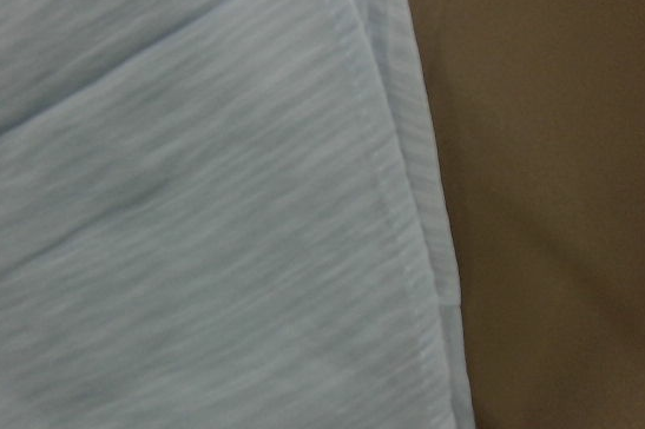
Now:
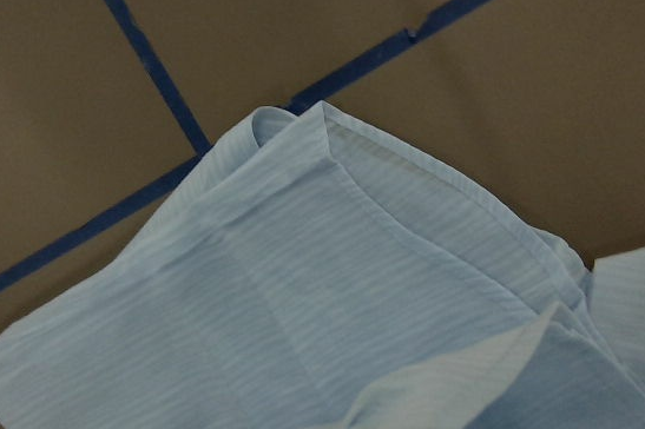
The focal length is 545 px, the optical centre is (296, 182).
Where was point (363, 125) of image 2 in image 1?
out of view
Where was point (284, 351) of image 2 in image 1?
out of view
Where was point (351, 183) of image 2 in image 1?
out of view
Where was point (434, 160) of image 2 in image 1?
out of view
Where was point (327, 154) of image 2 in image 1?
out of view
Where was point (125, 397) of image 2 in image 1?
out of view
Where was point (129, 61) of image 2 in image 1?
out of view
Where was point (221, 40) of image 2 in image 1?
out of view
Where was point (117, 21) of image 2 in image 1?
out of view
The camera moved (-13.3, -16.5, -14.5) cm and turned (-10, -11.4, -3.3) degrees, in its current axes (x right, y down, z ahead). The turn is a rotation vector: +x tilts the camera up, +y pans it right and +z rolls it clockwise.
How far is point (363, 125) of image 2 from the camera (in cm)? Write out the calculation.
In image 1: out of view, so can't triangulate
Depth by eye ≈ 27.6 cm
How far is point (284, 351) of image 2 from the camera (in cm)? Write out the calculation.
In image 1: out of view, so can't triangulate
Depth by eye ≈ 30.8 cm
